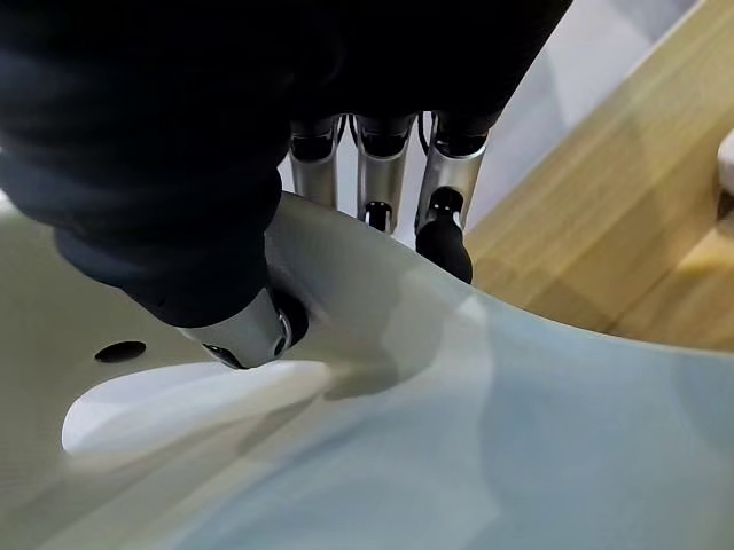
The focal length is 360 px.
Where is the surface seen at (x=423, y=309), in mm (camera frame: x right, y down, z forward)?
(22, 5, 105)

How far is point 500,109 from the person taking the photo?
92mm

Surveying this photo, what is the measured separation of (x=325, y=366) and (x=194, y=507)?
56 mm

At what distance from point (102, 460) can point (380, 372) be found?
0.354ft

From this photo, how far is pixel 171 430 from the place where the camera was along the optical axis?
5.51 inches

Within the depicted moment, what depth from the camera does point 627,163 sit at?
170 millimetres

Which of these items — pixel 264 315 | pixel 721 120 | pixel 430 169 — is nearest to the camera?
pixel 264 315

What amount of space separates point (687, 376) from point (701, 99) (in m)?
0.140

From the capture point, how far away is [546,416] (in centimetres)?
9.9

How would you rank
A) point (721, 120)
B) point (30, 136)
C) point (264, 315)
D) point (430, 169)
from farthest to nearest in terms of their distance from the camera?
point (721, 120)
point (430, 169)
point (264, 315)
point (30, 136)

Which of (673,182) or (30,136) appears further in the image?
(673,182)

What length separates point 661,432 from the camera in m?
0.100

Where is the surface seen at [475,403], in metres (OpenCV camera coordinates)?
(0.036, 0.032, 0.103)

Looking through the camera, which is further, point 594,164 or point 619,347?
point 594,164

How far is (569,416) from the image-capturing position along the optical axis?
0.326ft

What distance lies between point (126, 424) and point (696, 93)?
0.964 feet

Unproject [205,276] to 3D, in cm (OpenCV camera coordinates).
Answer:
(-2.7, -0.3, 6.7)

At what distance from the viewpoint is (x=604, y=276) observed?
18.2cm

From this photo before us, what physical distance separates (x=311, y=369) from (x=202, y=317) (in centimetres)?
6.1

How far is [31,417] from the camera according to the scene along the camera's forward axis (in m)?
0.116

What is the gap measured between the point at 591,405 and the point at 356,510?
70mm

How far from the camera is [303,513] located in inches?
3.82

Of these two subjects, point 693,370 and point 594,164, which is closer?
point 693,370
